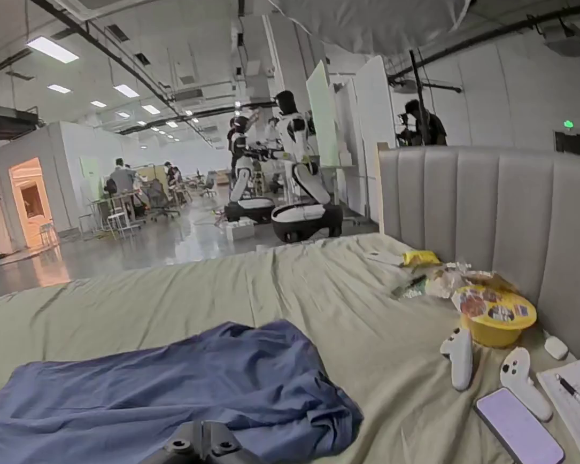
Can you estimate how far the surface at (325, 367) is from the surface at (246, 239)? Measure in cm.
316.3 cm
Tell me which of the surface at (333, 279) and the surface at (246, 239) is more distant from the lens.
the surface at (246, 239)
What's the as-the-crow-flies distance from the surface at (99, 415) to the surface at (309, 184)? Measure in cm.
295.6 cm
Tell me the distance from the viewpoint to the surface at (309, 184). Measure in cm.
314.1 cm
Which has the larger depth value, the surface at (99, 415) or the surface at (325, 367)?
the surface at (325, 367)
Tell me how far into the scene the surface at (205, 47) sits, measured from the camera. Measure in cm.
715.3 cm
